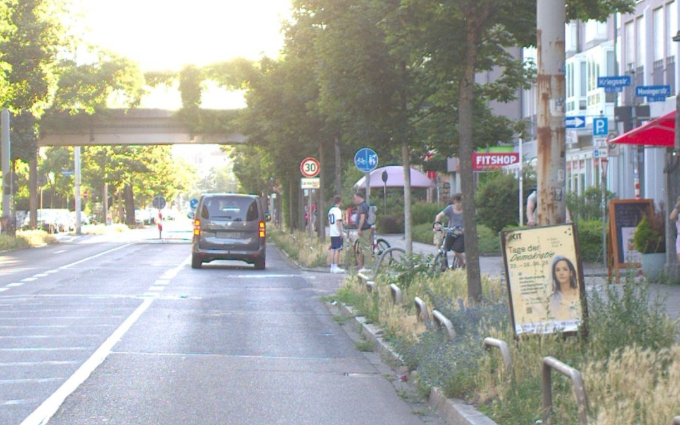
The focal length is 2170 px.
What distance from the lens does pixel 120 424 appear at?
612 inches

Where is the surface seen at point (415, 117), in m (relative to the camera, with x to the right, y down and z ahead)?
(1.12, -1.40, 32.15)

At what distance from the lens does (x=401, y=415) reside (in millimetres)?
16708

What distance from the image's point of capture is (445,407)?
17.6 m

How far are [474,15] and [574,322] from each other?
339 inches

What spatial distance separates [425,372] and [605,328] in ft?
12.9

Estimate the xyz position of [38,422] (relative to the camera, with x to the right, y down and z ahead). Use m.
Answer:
(-2.13, 1.48, 15.25)

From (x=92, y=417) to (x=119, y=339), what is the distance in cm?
880

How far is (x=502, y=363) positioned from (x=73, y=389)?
13.1ft

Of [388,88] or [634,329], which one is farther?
[388,88]

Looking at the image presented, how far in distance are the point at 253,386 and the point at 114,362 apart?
3105 mm

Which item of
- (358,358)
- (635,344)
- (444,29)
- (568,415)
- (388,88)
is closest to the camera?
(568,415)

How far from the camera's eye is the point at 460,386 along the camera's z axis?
54.8 ft

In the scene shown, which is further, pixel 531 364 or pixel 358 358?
pixel 358 358

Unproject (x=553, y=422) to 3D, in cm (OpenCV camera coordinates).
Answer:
(139, 135, 1409)

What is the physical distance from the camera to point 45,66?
71.8 m

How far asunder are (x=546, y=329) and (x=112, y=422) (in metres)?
3.82

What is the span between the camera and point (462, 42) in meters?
24.9

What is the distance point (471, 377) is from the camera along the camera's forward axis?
16.8 m

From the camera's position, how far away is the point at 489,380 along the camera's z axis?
1666 cm

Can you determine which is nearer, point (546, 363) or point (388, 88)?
point (546, 363)

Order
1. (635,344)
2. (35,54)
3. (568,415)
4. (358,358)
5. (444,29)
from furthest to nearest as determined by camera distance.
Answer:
1. (35,54)
2. (444,29)
3. (358,358)
4. (635,344)
5. (568,415)

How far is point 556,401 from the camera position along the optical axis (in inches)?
587
